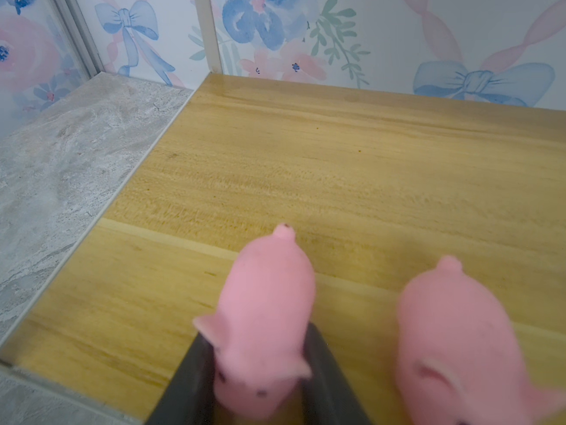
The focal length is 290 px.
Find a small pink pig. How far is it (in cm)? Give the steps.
Pixel: (256, 330)
Edge pixels: (195, 318), (308, 323)
Size in pixels = sqrt((308 - 195)^2 + (323 - 318)^2) = 113 px
Real size ≈ 3.4 cm
Depth = focal length * real size / size in pixels = 290 * 3.4 / 113 = 8.7 cm
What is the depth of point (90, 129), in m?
0.473
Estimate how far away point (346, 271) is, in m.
0.117
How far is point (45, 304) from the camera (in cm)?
11.5
